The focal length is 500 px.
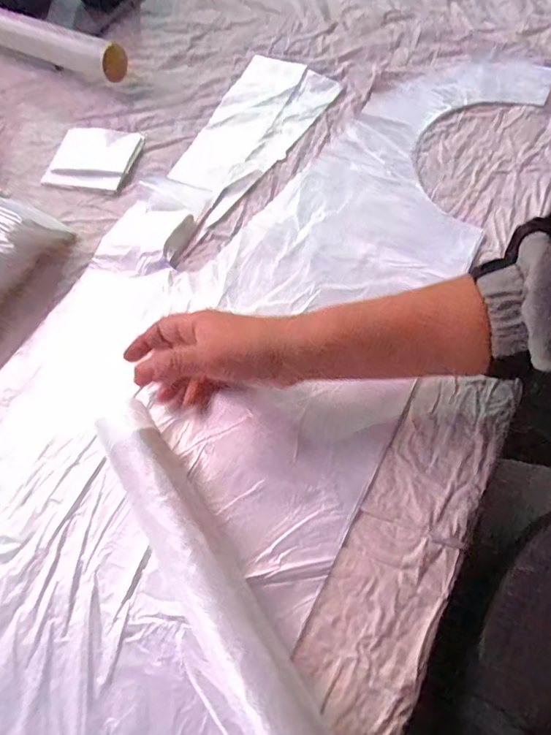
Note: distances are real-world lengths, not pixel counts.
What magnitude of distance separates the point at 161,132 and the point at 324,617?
50.4 centimetres

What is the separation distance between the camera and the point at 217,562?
30.8cm

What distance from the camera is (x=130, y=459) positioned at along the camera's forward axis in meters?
0.34

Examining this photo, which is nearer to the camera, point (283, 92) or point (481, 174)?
point (481, 174)

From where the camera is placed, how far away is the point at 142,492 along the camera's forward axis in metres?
0.33

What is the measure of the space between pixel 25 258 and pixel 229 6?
45.8 cm

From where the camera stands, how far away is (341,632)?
0.32m

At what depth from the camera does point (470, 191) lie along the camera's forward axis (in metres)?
0.48

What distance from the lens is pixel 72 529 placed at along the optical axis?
359 mm

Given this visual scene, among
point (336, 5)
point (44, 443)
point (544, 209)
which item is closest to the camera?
point (44, 443)

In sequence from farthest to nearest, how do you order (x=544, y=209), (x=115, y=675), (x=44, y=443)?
(x=544, y=209) → (x=44, y=443) → (x=115, y=675)

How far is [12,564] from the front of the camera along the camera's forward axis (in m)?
0.35

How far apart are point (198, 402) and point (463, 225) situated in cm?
28.6

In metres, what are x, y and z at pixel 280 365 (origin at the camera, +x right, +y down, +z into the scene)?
(0.004, -0.001, 0.336)

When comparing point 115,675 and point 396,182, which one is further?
point 396,182

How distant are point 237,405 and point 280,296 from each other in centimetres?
10.7

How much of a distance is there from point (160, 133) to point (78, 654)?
49.9cm

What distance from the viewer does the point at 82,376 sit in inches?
16.49

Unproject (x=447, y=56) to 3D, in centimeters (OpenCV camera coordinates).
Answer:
(19.4, -35.0, 56.8)

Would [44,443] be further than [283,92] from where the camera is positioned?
No

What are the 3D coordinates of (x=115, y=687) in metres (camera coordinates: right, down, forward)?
(-0.098, 0.197, 0.310)

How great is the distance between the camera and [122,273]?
45.8cm

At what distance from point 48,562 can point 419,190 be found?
444 mm
